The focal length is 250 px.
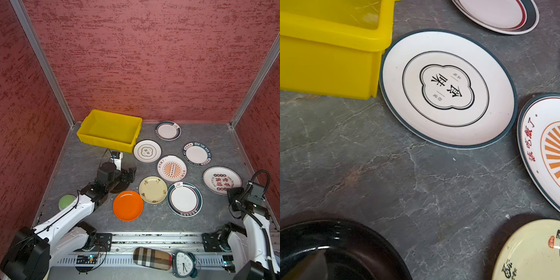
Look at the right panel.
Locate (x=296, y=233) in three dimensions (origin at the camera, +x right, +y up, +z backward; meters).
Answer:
(-0.092, -0.066, -0.209)

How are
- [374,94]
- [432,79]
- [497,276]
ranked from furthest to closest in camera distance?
[432,79] > [374,94] > [497,276]

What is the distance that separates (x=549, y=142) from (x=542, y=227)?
11.2cm

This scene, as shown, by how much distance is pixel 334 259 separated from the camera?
0.696ft

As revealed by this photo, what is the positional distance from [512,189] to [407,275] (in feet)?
0.47

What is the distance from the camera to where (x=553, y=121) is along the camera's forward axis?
0.33m

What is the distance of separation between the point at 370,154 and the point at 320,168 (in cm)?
4.7

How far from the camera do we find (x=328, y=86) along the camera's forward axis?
27.0 centimetres

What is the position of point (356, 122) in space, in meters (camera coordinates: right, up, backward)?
(-0.066, 0.019, -0.281)

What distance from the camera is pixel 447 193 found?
0.26 metres

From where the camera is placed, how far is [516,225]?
0.26 meters

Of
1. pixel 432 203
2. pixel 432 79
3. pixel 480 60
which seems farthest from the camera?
pixel 480 60

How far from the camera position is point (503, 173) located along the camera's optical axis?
0.936ft

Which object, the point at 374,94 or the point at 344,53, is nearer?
the point at 344,53

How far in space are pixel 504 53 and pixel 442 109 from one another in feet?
0.57

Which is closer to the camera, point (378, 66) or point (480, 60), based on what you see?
point (378, 66)

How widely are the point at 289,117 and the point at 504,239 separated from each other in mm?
246

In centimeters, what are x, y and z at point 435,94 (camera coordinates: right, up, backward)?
(2.1, 5.3, -31.0)

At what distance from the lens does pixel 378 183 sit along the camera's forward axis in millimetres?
255

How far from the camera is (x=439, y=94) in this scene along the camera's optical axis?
0.31m

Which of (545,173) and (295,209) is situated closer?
(295,209)

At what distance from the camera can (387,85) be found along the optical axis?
11.56 inches

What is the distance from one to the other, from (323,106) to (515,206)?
0.23 metres
